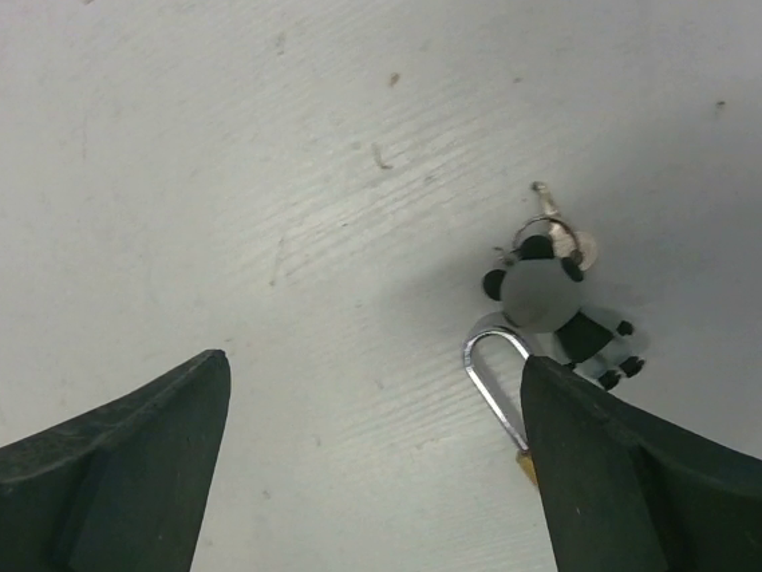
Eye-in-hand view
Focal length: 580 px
1. Q: lateral offset of the rounded black-and-white panda charm at (551, 298) from the end effector's fingertips.
5.7 centimeters right
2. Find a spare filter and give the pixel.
I can't tell, because I don't see any spare filter.
3. Forward distance along the tool axis, fingertips to the small key?
6.5 centimeters
